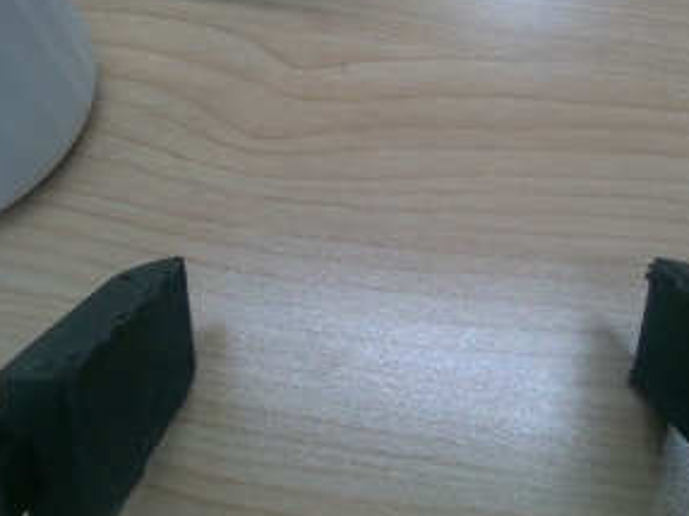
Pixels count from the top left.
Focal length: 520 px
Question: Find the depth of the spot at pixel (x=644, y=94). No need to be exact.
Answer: approximately 132 mm

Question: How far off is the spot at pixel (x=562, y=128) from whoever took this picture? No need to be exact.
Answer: approximately 128 mm

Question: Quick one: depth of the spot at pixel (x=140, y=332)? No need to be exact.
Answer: approximately 73 mm

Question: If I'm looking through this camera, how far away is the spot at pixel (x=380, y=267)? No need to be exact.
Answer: approximately 112 mm

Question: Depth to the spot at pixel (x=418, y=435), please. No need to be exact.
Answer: approximately 96 mm

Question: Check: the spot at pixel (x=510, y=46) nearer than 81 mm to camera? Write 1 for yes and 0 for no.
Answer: 0

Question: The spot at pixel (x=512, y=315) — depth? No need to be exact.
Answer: approximately 106 mm

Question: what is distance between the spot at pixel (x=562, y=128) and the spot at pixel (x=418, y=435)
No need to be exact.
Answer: approximately 83 mm

